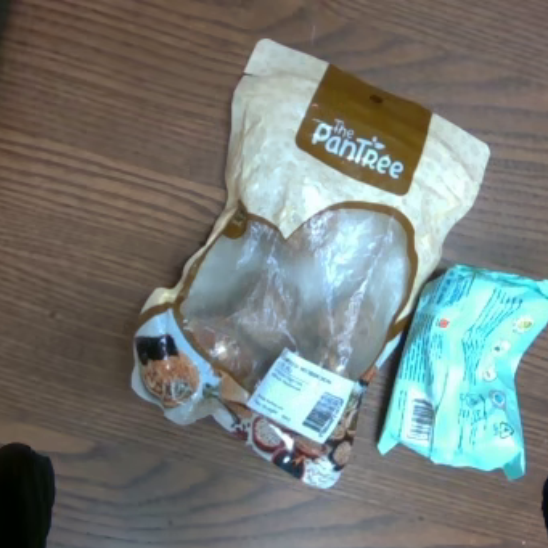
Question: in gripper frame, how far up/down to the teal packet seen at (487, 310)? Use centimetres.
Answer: For the arm to point straight at the teal packet seen at (487, 310), its up/down shift in the tool frame is 6.4 centimetres down.

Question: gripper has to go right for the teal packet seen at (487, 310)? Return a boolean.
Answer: true

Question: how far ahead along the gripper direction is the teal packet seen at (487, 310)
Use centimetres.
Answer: Ignoring sideways offset, the teal packet seen at (487, 310) is ahead of the fingertips along the tool axis by 18.2 centimetres.

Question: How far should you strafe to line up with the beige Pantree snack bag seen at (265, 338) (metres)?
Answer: The lateral move that lines the hand up with the beige Pantree snack bag seen at (265, 338) is 0.014 metres to the left.

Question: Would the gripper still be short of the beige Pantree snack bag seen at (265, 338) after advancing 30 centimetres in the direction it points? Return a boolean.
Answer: false

